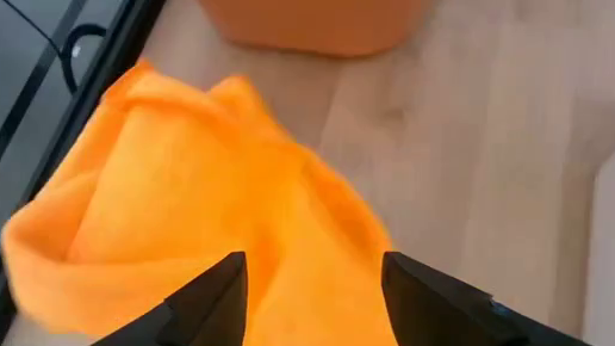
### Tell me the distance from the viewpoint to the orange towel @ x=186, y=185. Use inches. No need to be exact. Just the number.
8

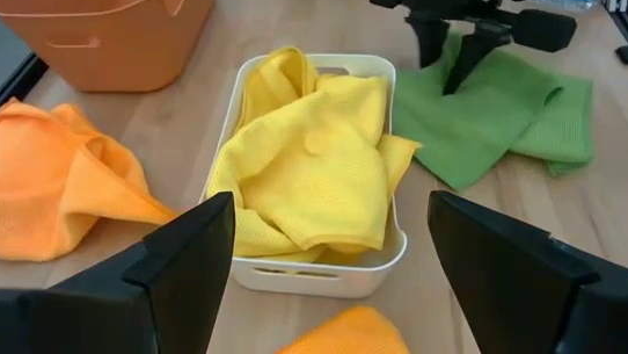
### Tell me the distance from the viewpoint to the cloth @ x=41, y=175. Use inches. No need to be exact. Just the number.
14

